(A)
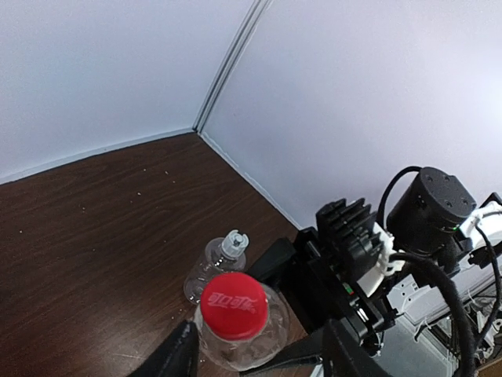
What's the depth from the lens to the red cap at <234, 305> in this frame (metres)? 0.105 m.
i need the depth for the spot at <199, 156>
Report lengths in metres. 0.773 m.
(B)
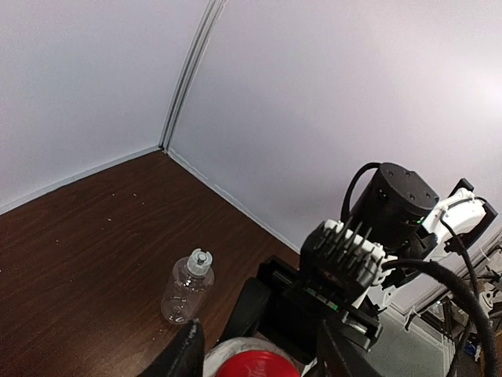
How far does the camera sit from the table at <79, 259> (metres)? 0.434 m.
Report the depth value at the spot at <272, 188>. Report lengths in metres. 0.772 m.
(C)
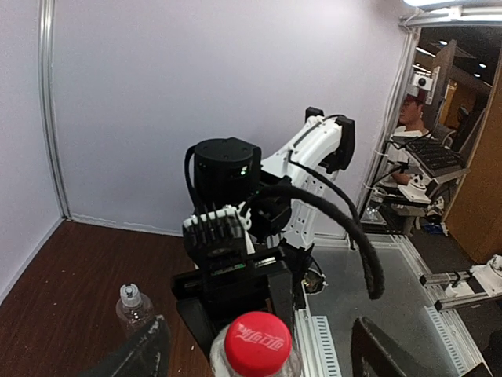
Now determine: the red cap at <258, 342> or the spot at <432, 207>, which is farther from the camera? The spot at <432, 207>.
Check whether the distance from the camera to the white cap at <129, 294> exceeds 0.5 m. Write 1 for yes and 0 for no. 0
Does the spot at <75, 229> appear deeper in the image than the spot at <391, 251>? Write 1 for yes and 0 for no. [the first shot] 1
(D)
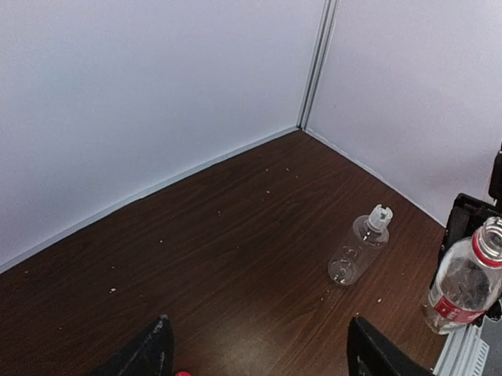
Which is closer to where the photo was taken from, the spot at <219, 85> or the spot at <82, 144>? The spot at <82, 144>.
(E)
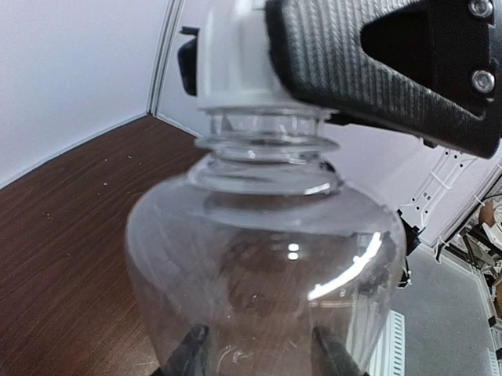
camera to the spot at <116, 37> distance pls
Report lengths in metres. 0.502 m.
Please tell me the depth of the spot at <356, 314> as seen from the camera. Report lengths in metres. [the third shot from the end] 0.604 m.
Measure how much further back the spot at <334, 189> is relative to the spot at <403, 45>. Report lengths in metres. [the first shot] 0.225 m.
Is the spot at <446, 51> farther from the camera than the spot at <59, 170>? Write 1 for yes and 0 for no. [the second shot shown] 0
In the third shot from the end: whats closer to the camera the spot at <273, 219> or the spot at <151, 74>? The spot at <273, 219>.
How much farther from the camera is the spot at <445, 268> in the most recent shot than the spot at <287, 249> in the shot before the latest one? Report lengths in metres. 0.105 m.
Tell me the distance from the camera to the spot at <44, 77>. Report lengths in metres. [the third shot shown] 0.547 m.
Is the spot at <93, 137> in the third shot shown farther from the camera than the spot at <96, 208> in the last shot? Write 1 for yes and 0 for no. 1
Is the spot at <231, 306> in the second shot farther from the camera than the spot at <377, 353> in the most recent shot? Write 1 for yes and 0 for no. 1
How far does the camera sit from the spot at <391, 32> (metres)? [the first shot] 0.503 m.
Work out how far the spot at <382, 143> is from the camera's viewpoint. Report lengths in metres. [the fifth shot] 0.635 m.
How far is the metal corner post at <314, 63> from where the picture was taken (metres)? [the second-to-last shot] 0.783 m.
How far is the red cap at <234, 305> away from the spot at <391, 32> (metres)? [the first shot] 0.684 m.
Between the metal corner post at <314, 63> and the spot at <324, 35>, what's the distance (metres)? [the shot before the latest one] 0.102 m.
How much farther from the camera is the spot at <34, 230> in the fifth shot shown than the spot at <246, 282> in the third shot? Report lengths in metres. 0.130 m.
